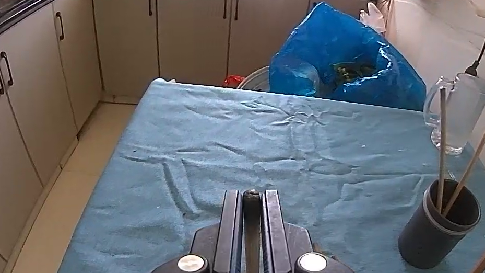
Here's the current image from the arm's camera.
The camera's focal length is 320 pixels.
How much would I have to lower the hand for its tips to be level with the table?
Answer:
The drop is 240 mm.
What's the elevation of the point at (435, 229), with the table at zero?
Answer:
Its height is 79 mm.
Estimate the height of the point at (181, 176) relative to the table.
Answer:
It's 0 mm up.
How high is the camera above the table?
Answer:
It's 344 mm up.
